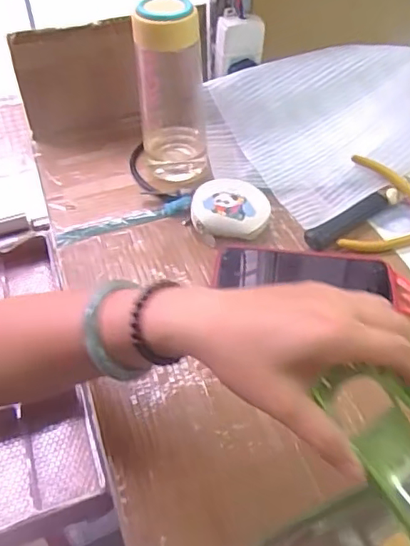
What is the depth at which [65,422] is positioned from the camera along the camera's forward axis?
76.8 centimetres

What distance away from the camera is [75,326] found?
360mm

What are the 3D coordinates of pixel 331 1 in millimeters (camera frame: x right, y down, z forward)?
(174, -375, 705)

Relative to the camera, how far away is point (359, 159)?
57.9cm

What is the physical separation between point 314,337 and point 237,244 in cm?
27.2

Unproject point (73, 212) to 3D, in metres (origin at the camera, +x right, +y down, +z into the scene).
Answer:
(-0.144, -0.068, 0.601)

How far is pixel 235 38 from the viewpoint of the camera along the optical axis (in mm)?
613

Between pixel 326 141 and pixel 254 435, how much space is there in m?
0.346

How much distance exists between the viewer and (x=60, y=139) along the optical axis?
2.305ft

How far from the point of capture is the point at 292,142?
24.39 inches

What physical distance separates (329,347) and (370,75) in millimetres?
451

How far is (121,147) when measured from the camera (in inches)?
26.38

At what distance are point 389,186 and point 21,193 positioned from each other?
1503mm

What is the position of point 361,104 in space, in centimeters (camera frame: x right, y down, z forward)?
(18.3, -19.8, 61.2)

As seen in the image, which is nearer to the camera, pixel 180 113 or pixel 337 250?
pixel 337 250

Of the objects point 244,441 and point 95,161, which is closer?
point 244,441

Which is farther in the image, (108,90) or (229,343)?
(108,90)

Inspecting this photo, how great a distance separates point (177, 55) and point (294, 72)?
14.6 centimetres

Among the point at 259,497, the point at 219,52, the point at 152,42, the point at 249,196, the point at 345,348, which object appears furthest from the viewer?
the point at 219,52

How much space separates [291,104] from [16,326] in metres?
0.401

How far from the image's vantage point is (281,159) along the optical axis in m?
0.613

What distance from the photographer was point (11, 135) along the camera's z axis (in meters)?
2.222

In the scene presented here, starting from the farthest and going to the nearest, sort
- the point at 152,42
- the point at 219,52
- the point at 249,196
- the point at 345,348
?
1. the point at 219,52
2. the point at 249,196
3. the point at 152,42
4. the point at 345,348
